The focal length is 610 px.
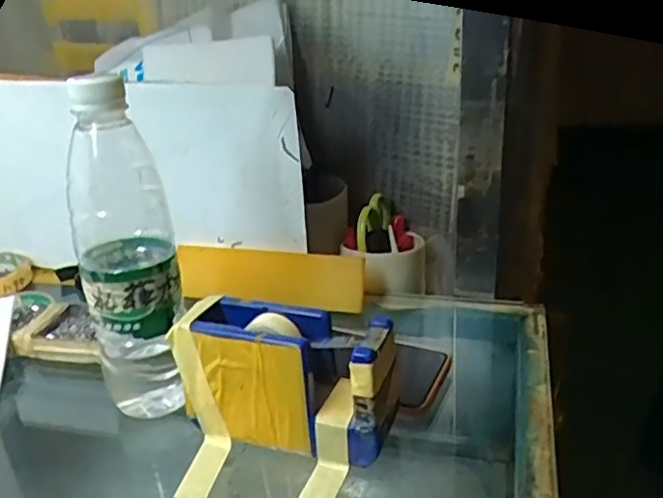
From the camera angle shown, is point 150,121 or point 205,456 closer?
point 205,456

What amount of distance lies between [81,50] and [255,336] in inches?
22.00

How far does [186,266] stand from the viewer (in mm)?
617

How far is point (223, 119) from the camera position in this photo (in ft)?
1.737

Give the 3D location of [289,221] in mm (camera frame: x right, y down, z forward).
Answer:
(-38, -25, 559)

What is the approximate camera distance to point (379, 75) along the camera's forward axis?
62.5 cm

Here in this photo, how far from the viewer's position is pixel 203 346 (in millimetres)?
374

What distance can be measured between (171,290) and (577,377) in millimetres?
1190

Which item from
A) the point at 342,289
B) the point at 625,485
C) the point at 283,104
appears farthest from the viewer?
the point at 625,485

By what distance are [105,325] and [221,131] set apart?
0.213 metres

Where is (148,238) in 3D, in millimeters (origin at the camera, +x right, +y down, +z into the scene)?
(-129, -7, 430)

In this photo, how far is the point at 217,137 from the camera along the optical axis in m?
0.540

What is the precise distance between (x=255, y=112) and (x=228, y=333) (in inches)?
8.91

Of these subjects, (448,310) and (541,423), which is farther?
(448,310)

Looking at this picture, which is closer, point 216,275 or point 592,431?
point 216,275

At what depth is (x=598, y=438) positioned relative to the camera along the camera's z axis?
1.333m

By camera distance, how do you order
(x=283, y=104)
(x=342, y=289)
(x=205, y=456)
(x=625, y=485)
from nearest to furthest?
(x=205, y=456), (x=283, y=104), (x=342, y=289), (x=625, y=485)

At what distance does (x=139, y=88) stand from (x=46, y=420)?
0.508m

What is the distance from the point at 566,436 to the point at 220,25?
1.168m

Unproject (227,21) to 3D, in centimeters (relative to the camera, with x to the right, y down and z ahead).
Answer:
(-11.0, -24.1, 64.8)

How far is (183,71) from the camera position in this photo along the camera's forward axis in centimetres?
62.1

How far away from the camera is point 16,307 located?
578 mm

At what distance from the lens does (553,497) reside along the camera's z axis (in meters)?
0.345
